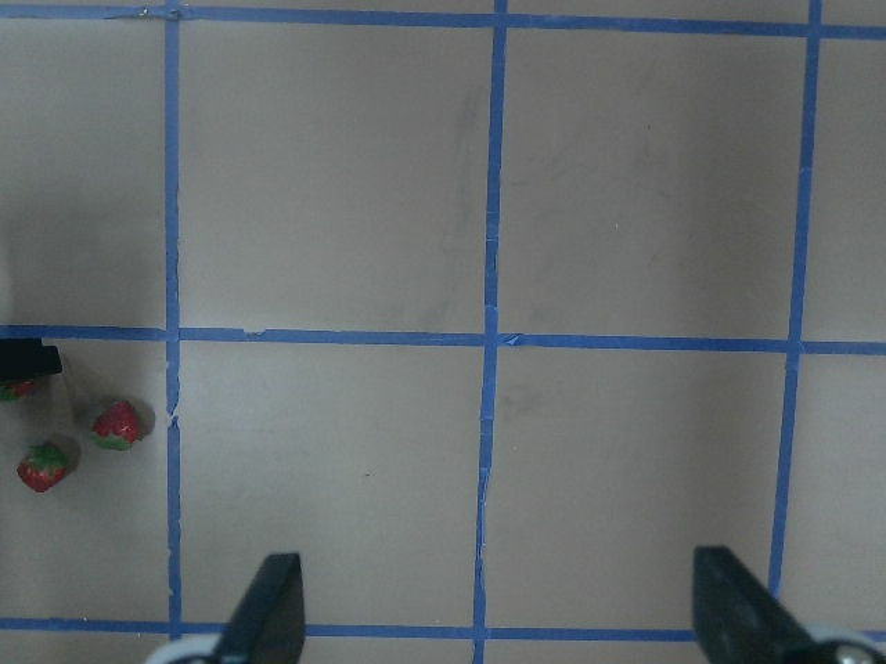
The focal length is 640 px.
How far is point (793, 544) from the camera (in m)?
0.515
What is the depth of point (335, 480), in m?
0.503
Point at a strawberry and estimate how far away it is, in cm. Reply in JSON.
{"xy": [42, 469], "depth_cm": 47.3}
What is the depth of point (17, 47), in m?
0.471
